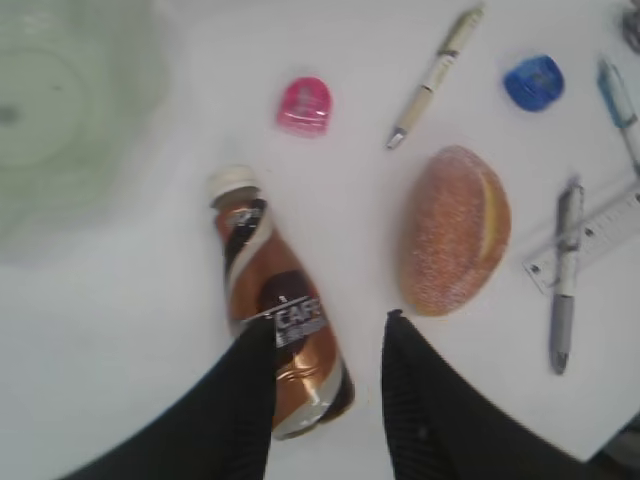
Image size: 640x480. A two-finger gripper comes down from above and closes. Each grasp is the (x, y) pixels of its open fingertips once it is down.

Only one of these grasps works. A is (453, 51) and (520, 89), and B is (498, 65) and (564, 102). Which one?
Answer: B

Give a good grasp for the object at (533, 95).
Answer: [[500, 59], [559, 116]]

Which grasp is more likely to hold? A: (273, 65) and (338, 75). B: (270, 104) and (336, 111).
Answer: B

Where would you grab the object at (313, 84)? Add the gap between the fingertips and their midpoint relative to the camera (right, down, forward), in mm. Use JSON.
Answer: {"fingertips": [[265, 102], [343, 115]], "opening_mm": 58, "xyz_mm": [-11, -85, 362]}

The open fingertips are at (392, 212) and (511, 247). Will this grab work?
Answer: Yes

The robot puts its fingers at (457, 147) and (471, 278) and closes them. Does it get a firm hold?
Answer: No

